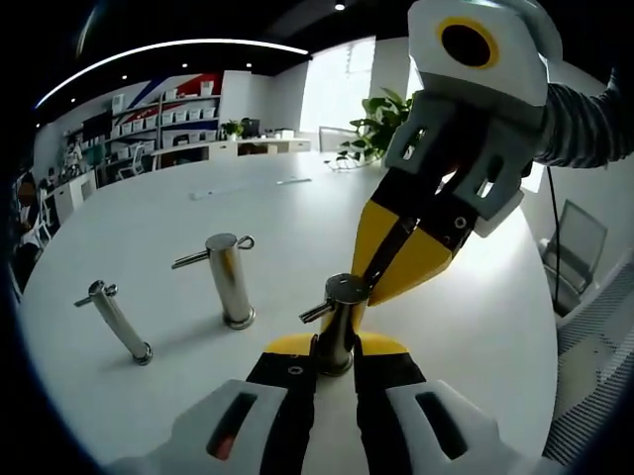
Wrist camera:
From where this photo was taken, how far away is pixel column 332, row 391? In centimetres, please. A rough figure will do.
10 cm
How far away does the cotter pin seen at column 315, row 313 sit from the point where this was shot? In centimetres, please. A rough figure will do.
8 cm
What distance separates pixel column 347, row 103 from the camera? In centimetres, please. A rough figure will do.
292 cm
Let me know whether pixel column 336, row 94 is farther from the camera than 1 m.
yes
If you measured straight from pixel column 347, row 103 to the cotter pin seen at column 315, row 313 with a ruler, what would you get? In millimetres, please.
3679 mm
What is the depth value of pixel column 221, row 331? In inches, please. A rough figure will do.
5 in
